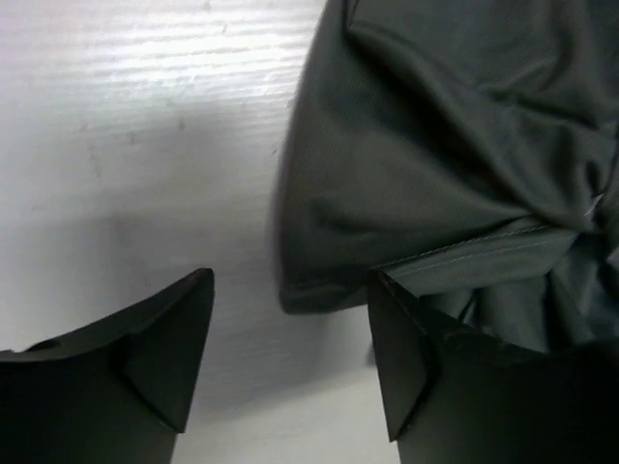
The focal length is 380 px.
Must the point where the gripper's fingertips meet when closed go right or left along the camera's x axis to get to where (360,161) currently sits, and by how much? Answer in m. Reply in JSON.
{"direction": "right", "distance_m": 0.027}

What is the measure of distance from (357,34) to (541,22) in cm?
6.2

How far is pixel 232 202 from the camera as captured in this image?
14.8 cm

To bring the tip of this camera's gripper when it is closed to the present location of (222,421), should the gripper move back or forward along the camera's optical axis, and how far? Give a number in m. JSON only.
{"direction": "forward", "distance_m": 0.026}

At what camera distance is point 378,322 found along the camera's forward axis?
0.432ft

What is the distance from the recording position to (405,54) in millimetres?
125

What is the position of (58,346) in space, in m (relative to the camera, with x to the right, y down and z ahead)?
(-0.048, 0.022, 0.074)

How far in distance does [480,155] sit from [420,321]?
7.1 cm

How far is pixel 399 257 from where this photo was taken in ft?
0.510

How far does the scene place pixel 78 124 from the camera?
127mm

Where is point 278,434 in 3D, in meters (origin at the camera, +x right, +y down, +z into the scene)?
(-0.012, 0.098, 0.186)

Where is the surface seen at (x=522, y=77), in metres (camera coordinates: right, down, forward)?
(0.075, -0.053, 0.127)

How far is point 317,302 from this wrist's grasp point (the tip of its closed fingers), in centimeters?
1.9

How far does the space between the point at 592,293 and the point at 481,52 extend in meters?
0.116

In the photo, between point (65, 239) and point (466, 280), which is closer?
point (65, 239)

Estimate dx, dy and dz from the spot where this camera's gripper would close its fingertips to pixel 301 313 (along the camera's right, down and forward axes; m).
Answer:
(0.005, 0.017, 0.016)

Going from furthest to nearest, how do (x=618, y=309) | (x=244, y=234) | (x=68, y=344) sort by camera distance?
(x=618, y=309) → (x=244, y=234) → (x=68, y=344)

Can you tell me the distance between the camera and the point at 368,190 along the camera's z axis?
0.141m

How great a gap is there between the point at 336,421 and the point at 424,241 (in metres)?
0.107

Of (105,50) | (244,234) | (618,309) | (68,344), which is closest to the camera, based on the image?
(68,344)

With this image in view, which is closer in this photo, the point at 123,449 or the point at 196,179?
the point at 123,449

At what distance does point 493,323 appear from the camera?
162mm

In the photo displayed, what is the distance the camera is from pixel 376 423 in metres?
0.201

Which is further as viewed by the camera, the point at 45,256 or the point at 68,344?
the point at 45,256

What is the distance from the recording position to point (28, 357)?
0.063m

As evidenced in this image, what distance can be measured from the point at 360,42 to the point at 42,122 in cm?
11.0

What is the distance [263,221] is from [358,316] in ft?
0.214
